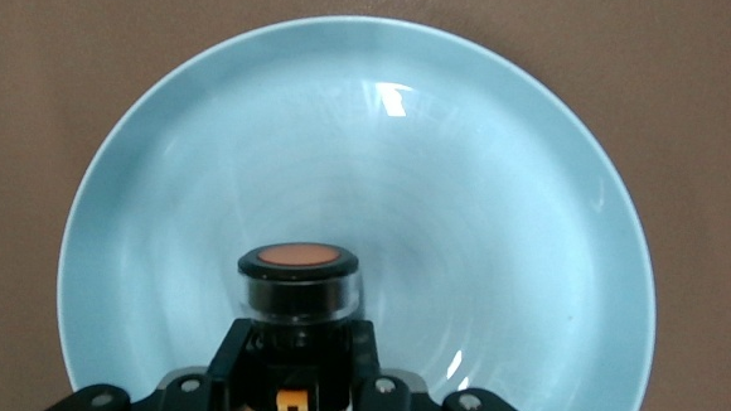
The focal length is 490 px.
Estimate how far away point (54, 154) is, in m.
0.176
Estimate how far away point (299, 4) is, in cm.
16.5
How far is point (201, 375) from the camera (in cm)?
12.2
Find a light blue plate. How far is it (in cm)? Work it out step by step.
Position in the image: (387, 140)
Edges: (82, 182), (649, 268)
Apparent size = sqrt((649 - 82)**2 + (268 - 182)**2) = 573 px
Real size ~ 17.5 cm
Distance from the camera = focal length * real size / apparent size = 490 * 17.5 / 573 = 15.0 cm
